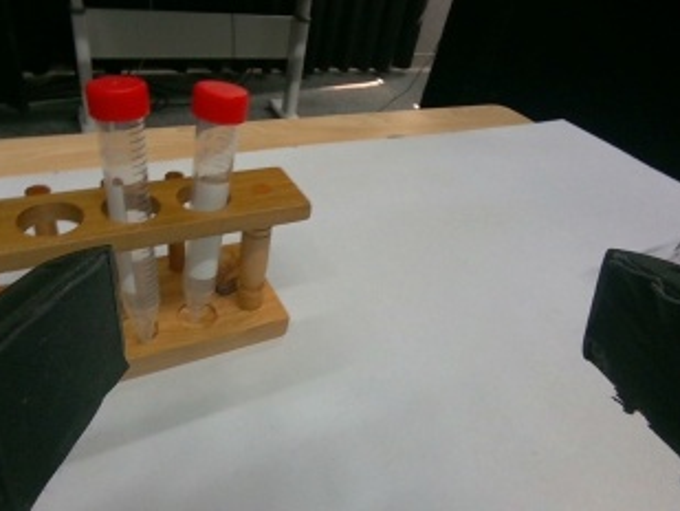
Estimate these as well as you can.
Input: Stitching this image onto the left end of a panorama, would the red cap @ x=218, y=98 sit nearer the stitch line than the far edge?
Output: no
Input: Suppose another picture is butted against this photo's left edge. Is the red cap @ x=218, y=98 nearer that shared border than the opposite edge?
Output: yes
